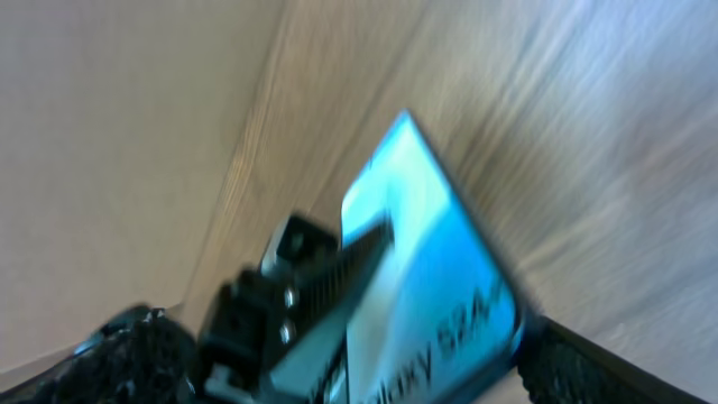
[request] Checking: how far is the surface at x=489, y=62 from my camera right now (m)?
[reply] 0.297
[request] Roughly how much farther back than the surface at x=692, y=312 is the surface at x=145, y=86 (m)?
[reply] 0.137
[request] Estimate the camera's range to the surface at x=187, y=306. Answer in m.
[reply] 0.795
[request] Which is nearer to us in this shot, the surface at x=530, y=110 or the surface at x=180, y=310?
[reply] surface at x=530, y=110
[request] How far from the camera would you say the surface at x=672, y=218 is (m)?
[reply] 0.246
